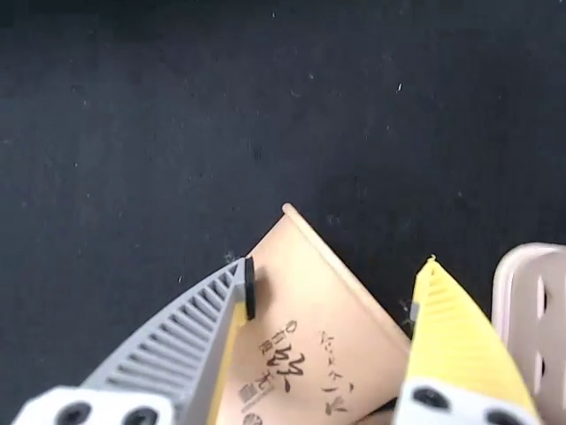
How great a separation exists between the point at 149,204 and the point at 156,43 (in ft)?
0.25

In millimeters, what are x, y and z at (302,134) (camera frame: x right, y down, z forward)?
(13, -32, 177)

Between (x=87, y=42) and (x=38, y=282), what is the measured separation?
112 mm

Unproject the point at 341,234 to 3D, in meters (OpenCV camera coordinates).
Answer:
(0.029, 0.011, 0.171)

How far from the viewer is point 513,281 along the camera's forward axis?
0.16m

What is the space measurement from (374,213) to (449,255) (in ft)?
0.11

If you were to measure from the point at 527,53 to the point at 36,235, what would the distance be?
229mm

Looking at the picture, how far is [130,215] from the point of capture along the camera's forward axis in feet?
0.58

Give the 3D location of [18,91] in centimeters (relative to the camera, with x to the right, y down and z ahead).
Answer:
(-11.9, -5.4, 18.8)

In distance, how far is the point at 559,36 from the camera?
6.71 inches

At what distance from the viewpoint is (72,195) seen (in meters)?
0.18

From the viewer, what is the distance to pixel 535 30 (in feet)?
0.58

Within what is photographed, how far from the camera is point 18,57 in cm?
19.0

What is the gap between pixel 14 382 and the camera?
0.559 ft

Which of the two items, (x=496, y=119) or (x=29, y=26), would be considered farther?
(x=29, y=26)

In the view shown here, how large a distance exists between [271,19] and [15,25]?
12.3cm

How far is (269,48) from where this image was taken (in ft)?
0.60

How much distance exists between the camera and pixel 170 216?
0.17 m

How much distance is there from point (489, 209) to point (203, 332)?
0.420 ft

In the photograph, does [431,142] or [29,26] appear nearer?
[431,142]
